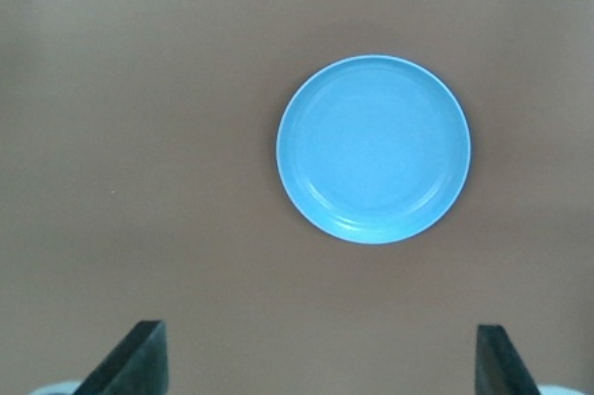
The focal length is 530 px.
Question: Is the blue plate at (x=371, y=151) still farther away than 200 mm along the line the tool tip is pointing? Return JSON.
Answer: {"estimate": true}

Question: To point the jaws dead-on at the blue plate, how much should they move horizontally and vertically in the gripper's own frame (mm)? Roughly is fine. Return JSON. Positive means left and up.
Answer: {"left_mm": -26, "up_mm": 9}

